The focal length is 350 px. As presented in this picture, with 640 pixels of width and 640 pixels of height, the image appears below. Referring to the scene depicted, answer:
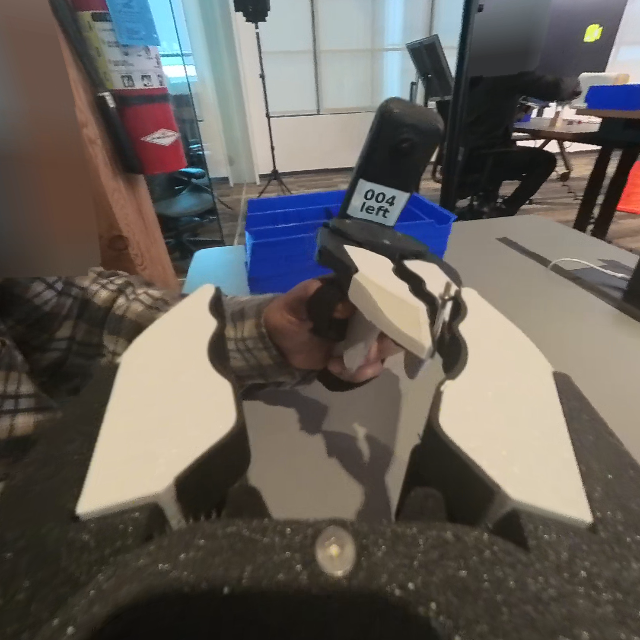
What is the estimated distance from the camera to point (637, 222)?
2718 mm

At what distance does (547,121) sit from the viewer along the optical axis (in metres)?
2.437

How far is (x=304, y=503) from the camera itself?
0.261m

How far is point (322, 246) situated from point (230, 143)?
4.640 m

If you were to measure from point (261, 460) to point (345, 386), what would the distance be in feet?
0.317

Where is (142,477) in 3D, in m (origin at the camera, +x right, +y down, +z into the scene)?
(-0.031, 0.028, 0.064)

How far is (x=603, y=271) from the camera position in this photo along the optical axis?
503mm

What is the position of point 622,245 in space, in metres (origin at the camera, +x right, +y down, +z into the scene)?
(2.155, -0.530, 2.348)

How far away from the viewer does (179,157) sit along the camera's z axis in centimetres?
68.6

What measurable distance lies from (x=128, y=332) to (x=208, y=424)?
12.55 inches

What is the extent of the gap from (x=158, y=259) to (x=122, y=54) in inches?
14.61

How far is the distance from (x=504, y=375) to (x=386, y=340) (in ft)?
0.505

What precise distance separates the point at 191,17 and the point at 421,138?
470.3 cm

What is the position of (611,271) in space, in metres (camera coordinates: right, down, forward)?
(0.463, -0.076, 0.525)

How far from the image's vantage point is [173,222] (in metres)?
2.292

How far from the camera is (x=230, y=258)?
2.133 feet

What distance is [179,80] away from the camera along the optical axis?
3.768 m

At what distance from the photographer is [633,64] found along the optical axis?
181.32 inches
